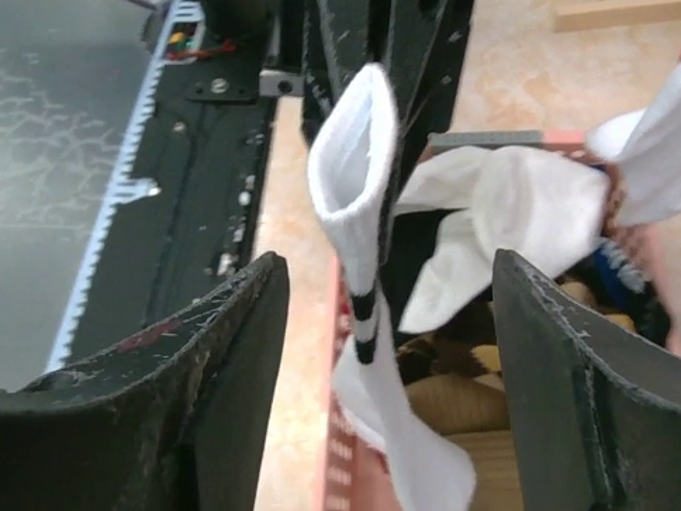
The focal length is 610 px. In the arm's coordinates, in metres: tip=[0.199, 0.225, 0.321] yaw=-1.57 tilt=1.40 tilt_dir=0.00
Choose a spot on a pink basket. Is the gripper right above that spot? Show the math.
Pink basket: pixel (355, 480)
Going straight down, the gripper lands at: (390, 265)
Gap right in the image: about -0.036 m
Gap up in the image: about -0.025 m
Image right, in the arm's axes = (cos(yaw), sin(yaw)) = (cos(-1.57), sin(-1.57)) = (0.001, -1.000)
Image up, in the arm's axes = (-sin(yaw), cos(yaw)) = (1.000, 0.001)
Move = gap right * image right + gap up * image up = -0.036 * (0.001, -1.000) + (-0.025) * (1.000, 0.001) = (-0.025, 0.036) m
Target = tip + move = (0.199, 0.225) + (-0.025, 0.036) = (0.174, 0.261) m
Distance to move = sqrt((-0.025)^2 + 0.036^2) = 0.044 m
Lined up (within 0.02 m)? 0.044 >= 0.02, so no
